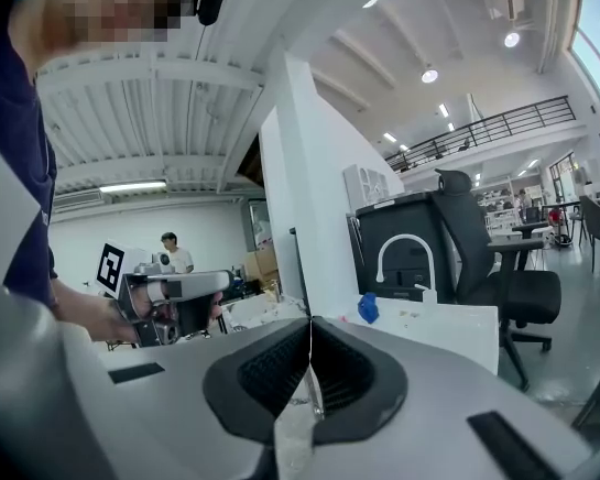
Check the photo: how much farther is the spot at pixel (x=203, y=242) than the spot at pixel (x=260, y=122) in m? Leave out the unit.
1.9
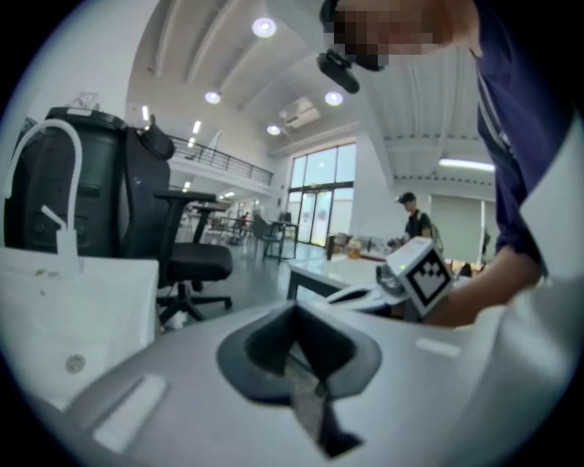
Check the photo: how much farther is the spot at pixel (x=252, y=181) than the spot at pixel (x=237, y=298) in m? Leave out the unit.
5.1
